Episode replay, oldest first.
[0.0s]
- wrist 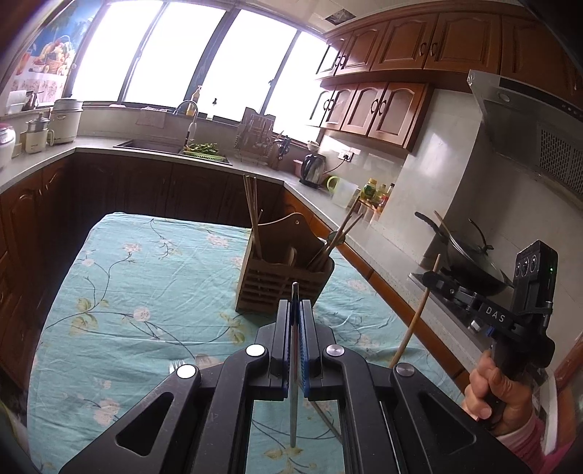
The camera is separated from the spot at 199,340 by 32 cm.
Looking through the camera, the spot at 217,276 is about 47 cm away.
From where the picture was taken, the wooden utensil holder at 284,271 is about 38 cm away.
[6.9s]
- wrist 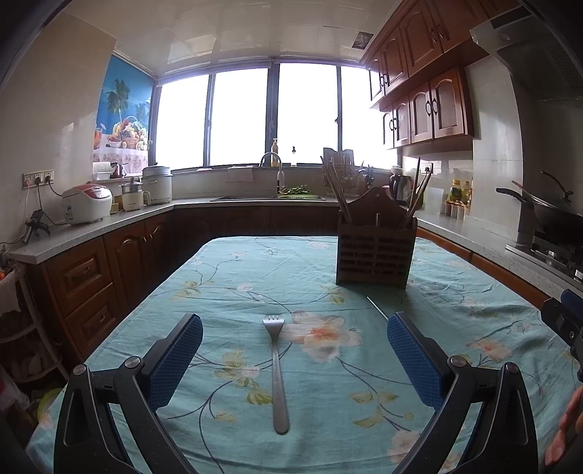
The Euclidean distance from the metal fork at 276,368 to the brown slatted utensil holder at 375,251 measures 28 cm.
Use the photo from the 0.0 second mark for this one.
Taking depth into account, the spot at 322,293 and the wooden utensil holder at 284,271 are 22 cm apart.
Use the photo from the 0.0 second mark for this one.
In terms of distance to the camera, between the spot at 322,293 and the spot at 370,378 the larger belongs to the spot at 322,293.
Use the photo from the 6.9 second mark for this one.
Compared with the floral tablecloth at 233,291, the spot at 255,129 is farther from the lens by 152 cm.
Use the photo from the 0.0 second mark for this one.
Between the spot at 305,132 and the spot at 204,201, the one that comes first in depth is the spot at 204,201.
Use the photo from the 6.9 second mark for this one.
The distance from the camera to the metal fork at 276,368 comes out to 23 cm.
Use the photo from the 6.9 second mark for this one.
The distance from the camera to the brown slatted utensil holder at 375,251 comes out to 40 cm.
